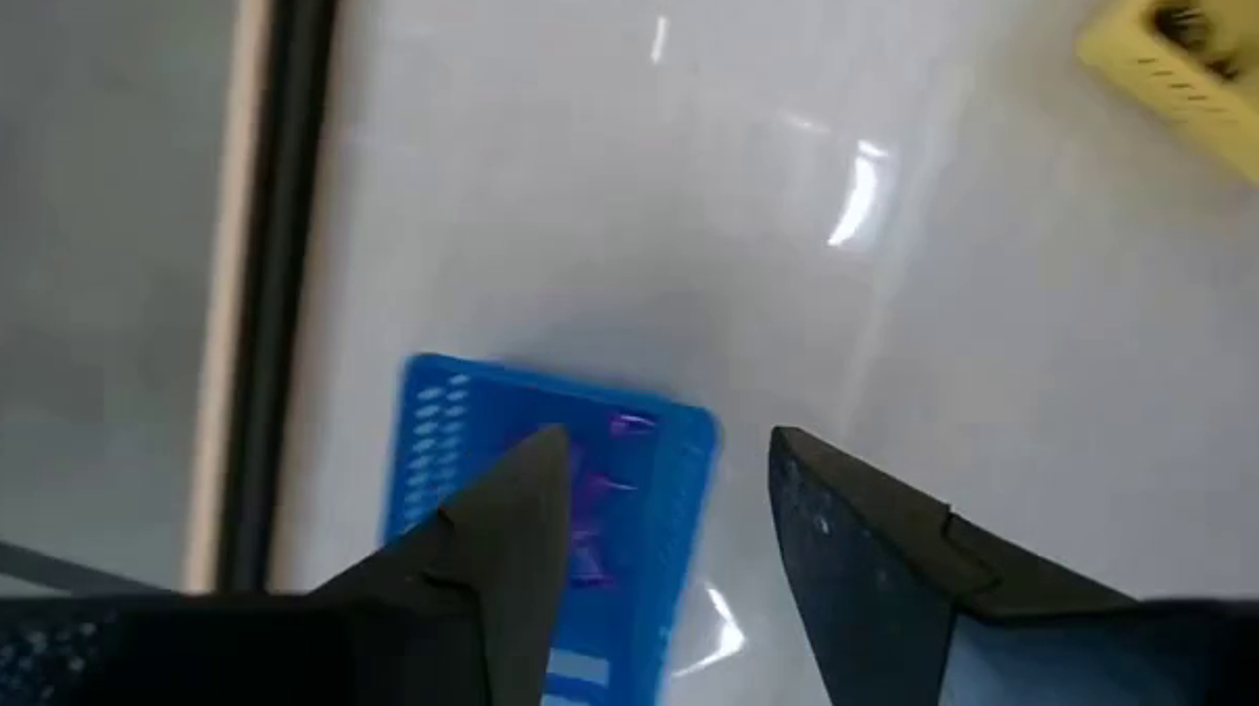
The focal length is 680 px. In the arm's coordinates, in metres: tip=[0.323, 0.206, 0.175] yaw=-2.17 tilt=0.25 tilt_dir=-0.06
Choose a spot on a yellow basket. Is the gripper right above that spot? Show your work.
Yellow basket: pixel (1199, 73)
Where the gripper would land: (691, 325)
Error right in the image: about 0.151 m
Error up in the image: about 0.084 m
Image right, in the arm's axes = (cos(yaw), sin(yaw)) = (cos(-2.17), sin(-2.17)) = (-0.564, -0.826)
Image up, in the arm's axes = (-sin(yaw), cos(yaw)) = (0.826, -0.564)
Move = error right * image right + error up * image up = 0.151 * (-0.564, -0.826) + 0.084 * (0.826, -0.564) = (-0.016, -0.172) m
New position = tip + move = (0.323, 0.206) + (-0.016, -0.172) = (0.307, 0.034) m
Distance to move = sqrt((-0.016)^2 + (-0.172)^2) = 0.173 m
Lined up (within 0.02 m)? 0.173 >= 0.02, so no
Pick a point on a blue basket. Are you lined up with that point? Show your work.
Blue basket: pixel (476, 405)
Where the gripper would land: (691, 325)
Error right in the image: about -0.091 m
Error up in the image: about -0.034 m
Image right, in the arm's axes = (cos(yaw), sin(yaw)) = (cos(-2.17), sin(-2.17)) = (-0.564, -0.826)
Image up, in the arm's axes = (-sin(yaw), cos(yaw)) = (0.826, -0.564)
Move = error right * image right + error up * image up = -0.091 * (-0.564, -0.826) + (-0.034) * (0.826, -0.564) = (0.023, 0.094) m
New position = tip + move = (0.323, 0.206) + (0.023, 0.094) = (0.346, 0.300) m
Distance to move = sqrt(0.023^2 + 0.094^2) = 0.097 m
Lined up (within 0.02 m)? 0.097 >= 0.02, so no
